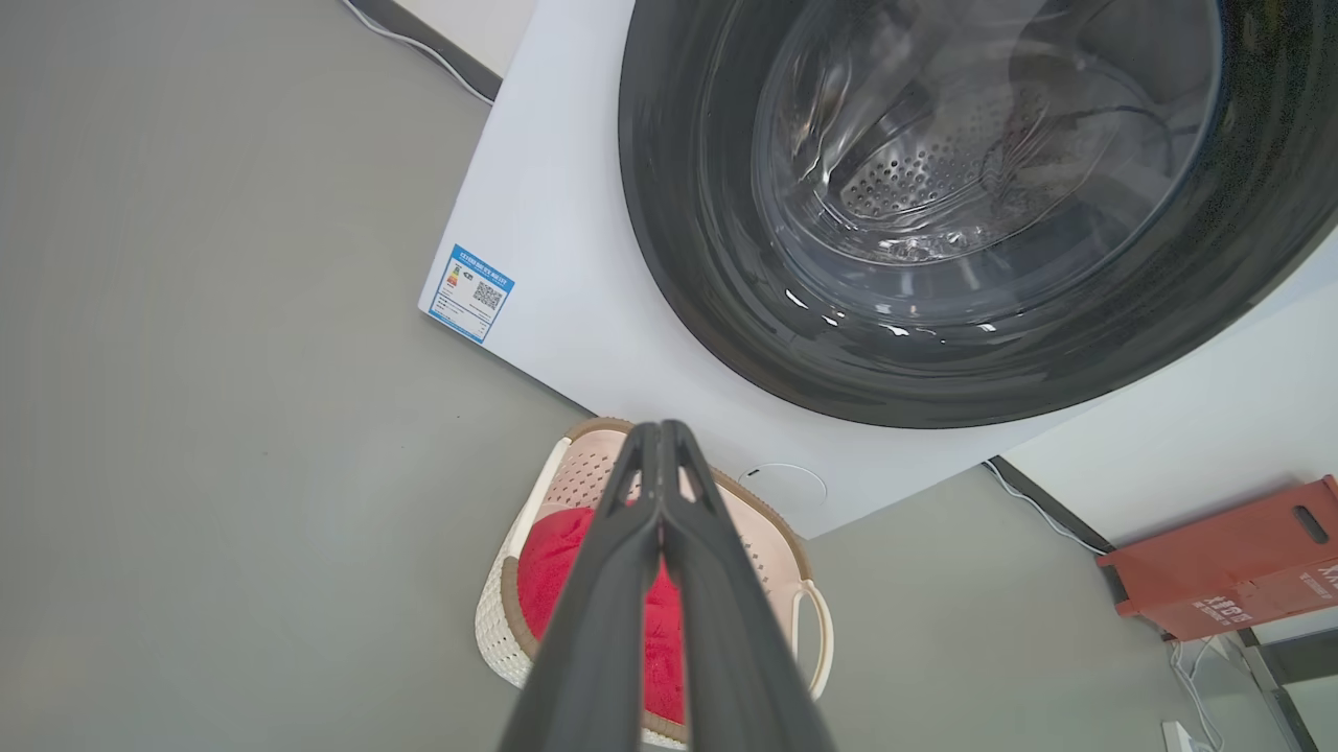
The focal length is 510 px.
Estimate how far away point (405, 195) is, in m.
0.688
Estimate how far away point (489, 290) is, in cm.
53.4
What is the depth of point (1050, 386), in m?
0.420
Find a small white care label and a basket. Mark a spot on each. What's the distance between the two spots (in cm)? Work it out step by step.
Small white care label: pixel (476, 285), depth ≈ 53.4 cm
Basket: pixel (504, 633), depth ≈ 35.4 cm
Offset across the image ≈ 28.2 cm
Depth offset = 53.4 − 35.4 = 18.0 cm
Total distance = √(offset across the image² + depth offset²) = √(28.2² + 18.0²) = 33.5 cm
